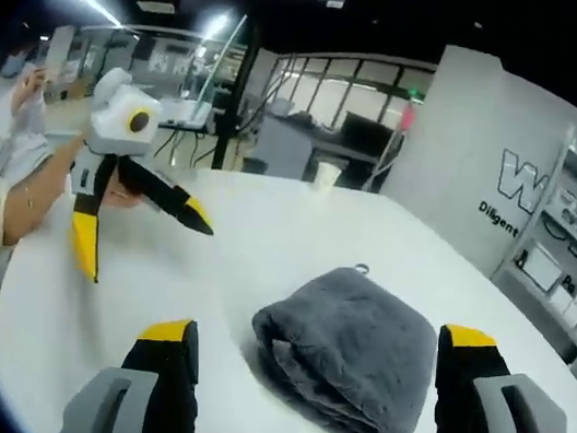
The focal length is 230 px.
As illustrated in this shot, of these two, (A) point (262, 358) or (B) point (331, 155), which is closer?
(A) point (262, 358)

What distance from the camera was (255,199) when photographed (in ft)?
1.704

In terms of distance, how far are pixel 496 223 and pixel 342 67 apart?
4.069 metres

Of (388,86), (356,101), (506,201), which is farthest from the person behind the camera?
(356,101)

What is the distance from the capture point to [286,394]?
176mm

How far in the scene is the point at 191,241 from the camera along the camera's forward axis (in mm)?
328

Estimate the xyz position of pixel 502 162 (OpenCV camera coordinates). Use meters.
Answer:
(2.138, -0.579, 1.550)

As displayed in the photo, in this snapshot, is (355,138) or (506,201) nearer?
(506,201)

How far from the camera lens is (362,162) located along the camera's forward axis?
8.625 feet

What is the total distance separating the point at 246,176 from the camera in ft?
2.029

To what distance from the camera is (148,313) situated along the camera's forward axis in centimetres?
20.1

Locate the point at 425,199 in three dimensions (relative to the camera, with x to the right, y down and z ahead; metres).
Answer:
(1.523, -0.199, 2.264)

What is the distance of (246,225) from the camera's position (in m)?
0.415

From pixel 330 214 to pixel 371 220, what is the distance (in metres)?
0.152

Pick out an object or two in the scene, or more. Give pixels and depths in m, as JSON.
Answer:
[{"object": "towel", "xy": [351, 353], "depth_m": 0.173}]

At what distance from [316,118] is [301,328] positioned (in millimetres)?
4992

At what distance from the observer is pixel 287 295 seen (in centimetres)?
30.1

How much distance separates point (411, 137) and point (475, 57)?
1.394 metres
